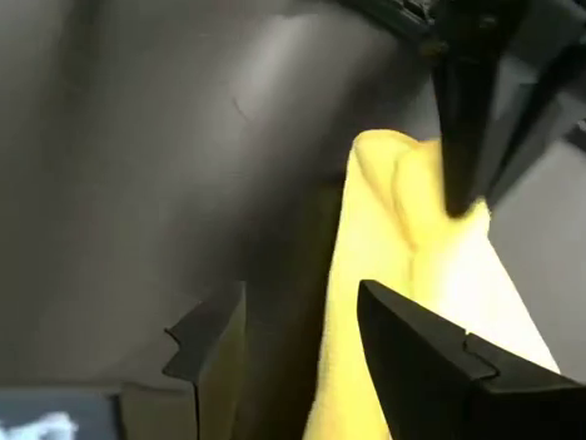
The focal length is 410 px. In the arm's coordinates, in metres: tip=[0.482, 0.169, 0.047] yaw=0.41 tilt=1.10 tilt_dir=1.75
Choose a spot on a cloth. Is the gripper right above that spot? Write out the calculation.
Cloth: pixel (341, 365)
Where the gripper would land: (235, 360)
Error right in the picture ≈ 0.036 m
Error up in the picture ≈ 0.001 m
Picture right, in the arm's axes = (cos(yaw), sin(yaw)) = (cos(0.41), sin(0.41)) = (0.917, 0.399)
Picture up, in the arm's axes = (-sin(yaw), cos(yaw)) = (-0.399, 0.917)
Move = error right × picture right + error up × picture up = 0.036 × (0.917, 0.399) + 0.001 × (-0.399, 0.917) = (0.033, 0.015) m
Goal = tip + move = (0.482, 0.169) + (0.033, 0.015) = (0.515, 0.184) m
Distance to move = √(0.033² + 0.015²) = 0.036 m
Lined up (within 0.02 m)? 0.036 ≥ 0.02, so no
